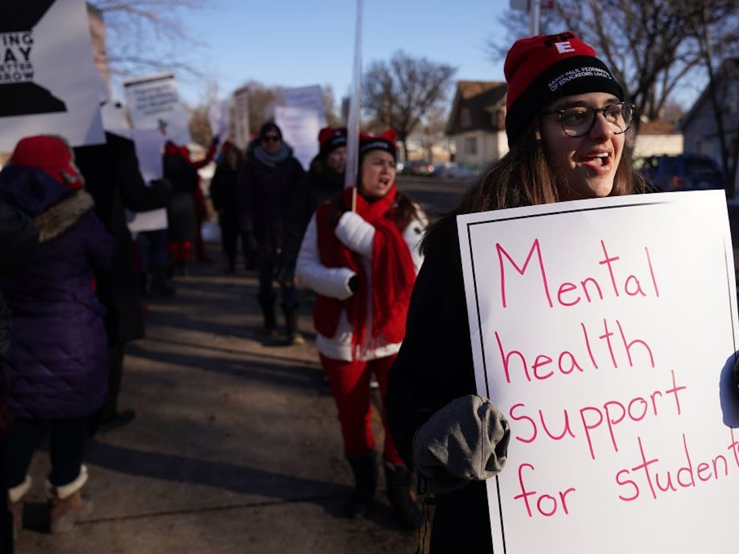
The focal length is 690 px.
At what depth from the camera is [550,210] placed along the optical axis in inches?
52.7

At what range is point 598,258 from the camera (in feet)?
4.41

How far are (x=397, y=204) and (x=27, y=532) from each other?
230 centimetres

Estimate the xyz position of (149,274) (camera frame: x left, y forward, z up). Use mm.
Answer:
(2716, 8623, 33)

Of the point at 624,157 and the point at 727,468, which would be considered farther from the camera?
the point at 624,157

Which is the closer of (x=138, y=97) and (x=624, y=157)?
(x=624, y=157)

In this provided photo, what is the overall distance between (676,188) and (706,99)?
20.5 m

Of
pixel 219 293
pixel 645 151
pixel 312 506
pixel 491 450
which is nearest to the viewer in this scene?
pixel 491 450

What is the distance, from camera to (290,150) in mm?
6696

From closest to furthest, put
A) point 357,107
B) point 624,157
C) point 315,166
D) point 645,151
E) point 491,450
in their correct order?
point 491,450
point 624,157
point 357,107
point 315,166
point 645,151

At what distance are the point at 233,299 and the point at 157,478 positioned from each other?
15.7ft

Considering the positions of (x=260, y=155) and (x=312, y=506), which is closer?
(x=312, y=506)

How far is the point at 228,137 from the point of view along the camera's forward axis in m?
11.8

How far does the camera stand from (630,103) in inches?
60.7

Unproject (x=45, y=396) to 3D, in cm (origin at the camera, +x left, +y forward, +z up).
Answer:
(140, 302, -51)

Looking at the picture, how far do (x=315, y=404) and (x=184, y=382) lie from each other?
1215 mm

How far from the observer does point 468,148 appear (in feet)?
195

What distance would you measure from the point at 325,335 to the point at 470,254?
77.5 inches

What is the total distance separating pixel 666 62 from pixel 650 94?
988 cm

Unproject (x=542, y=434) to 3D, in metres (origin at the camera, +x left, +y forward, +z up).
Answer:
(-0.33, 1.30, -0.30)

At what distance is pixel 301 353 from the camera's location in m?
6.04

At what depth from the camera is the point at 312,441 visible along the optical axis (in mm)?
4185

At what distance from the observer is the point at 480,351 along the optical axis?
51.3 inches
